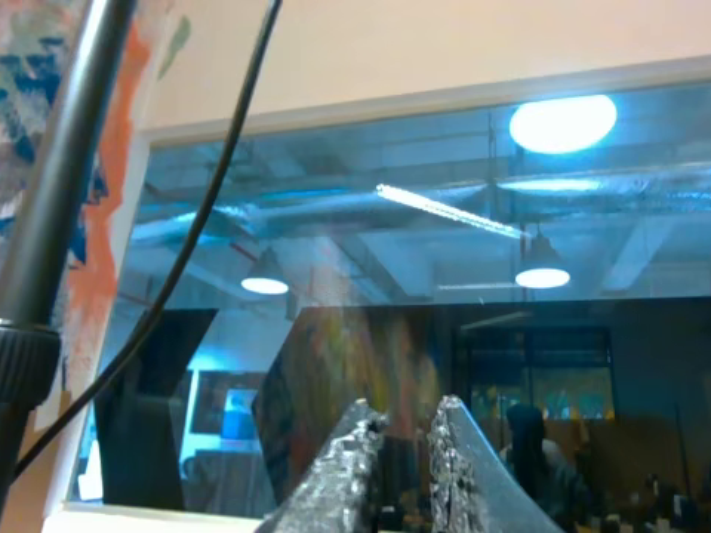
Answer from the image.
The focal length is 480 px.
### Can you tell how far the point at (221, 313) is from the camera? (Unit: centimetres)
Looks like 127.4 centimetres.

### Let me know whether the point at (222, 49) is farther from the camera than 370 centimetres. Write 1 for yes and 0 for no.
0

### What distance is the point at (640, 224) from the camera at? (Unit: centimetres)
I'd estimate 111.3 centimetres.

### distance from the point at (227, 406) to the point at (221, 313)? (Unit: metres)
Straight line: 0.245 metres.

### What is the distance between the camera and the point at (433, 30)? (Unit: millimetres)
Roughly 1294 millimetres.

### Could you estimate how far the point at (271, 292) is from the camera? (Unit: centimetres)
126.6 centimetres, roughly.

